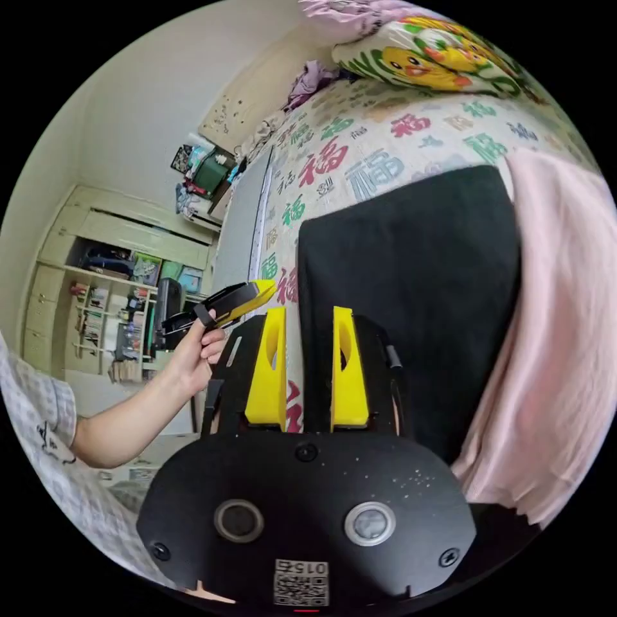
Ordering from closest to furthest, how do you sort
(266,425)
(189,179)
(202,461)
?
(202,461) < (266,425) < (189,179)

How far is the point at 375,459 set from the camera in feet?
0.14

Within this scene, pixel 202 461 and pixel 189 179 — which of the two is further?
pixel 189 179

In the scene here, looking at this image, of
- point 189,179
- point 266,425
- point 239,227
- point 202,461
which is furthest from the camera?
point 189,179

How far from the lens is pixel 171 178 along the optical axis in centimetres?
168.9

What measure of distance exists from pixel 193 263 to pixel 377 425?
11.118ft

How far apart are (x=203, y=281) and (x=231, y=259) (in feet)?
7.97

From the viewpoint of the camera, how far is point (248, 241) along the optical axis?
725 mm

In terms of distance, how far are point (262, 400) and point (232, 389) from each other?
14 millimetres

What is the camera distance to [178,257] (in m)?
2.42

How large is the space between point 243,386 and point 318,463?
4.4 centimetres

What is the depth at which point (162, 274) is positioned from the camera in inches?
89.33

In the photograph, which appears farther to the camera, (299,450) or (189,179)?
(189,179)

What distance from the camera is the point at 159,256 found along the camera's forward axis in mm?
2189

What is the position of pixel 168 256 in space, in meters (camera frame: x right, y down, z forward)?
(-2.298, -0.943, 2.293)

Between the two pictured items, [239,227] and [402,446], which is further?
[239,227]

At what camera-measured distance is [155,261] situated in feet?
7.05

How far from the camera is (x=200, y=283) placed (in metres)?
2.77

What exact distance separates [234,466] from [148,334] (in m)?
3.01

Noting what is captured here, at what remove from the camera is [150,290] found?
203.2 cm

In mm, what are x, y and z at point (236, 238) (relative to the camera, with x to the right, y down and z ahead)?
(-388, -403, 850)

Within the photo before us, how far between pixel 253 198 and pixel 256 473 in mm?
1095

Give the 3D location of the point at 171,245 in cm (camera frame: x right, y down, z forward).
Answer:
(-228.5, -113.7, 231.9)
